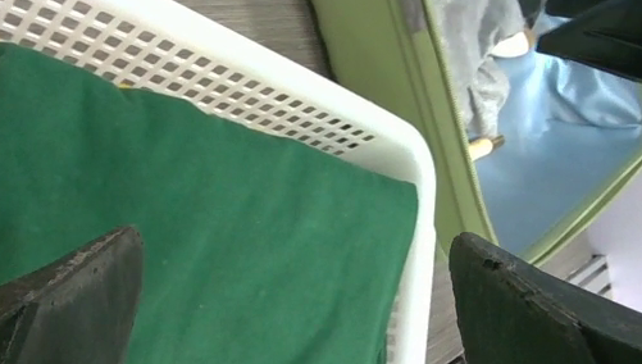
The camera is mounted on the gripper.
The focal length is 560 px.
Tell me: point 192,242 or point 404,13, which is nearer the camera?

point 192,242

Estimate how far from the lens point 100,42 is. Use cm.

~26.0 cm

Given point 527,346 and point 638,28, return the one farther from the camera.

point 638,28

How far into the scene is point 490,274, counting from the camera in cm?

~11.9 cm

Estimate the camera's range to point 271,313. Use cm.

~28.1 cm

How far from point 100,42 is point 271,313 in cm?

~15.7 cm

